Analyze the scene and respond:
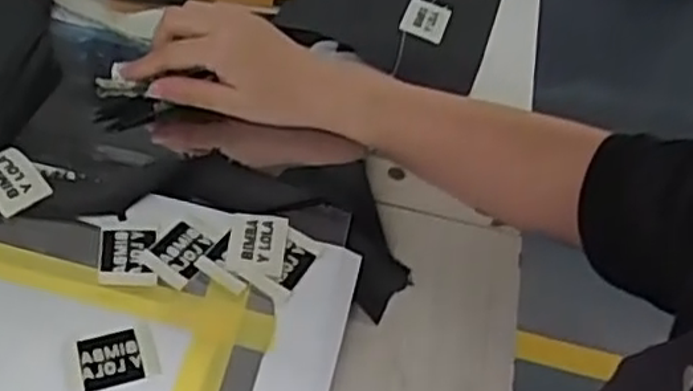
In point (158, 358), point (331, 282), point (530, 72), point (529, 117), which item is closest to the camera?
point (158, 358)

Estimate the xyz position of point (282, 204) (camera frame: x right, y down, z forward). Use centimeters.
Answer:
(-4.1, 0.6, 52.3)

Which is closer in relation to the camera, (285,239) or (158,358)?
(158,358)

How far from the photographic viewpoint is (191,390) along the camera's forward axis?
0.428m

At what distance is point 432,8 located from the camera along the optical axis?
731mm

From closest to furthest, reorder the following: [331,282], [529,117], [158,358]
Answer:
[158,358] < [331,282] < [529,117]

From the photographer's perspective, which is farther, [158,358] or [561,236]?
[561,236]

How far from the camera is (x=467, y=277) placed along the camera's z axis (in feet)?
1.752

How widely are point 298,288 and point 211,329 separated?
59mm

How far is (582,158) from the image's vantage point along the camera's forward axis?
20.72 inches

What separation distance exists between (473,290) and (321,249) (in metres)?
0.103

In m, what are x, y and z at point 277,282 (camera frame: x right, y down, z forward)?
(-0.041, 0.052, 0.478)

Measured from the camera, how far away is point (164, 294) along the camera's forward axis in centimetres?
46.1

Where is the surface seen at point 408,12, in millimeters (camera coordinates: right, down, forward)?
(52, -156, 716)

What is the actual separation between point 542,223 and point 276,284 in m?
0.185

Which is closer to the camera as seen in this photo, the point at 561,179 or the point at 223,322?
the point at 223,322

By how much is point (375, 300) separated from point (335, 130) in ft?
0.415

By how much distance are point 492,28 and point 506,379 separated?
36.9 centimetres

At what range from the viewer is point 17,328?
1.417ft

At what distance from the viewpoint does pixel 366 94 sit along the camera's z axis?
568 mm

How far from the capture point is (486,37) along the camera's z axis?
0.741 metres

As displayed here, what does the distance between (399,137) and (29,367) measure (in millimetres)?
283

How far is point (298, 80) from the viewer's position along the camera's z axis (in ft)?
1.834
